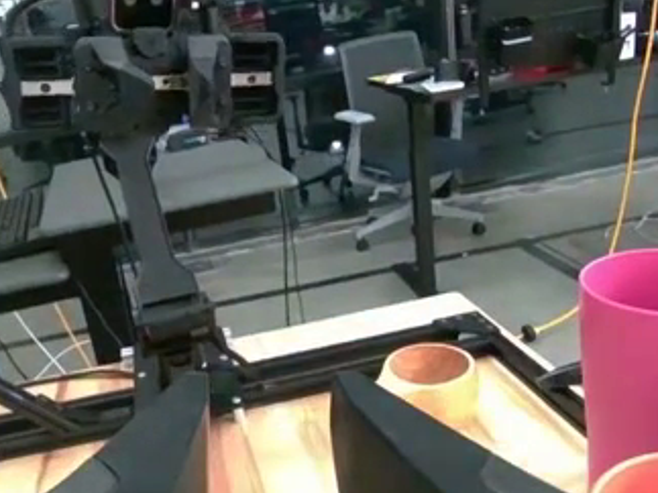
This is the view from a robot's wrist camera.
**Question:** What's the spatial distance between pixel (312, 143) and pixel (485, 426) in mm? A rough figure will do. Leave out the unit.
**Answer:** 3410

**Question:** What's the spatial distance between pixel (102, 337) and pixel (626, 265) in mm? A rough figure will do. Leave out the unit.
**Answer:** 968

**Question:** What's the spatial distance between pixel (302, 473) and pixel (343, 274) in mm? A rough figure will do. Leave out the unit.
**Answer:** 2700

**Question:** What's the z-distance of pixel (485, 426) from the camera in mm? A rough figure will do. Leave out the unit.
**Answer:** 682

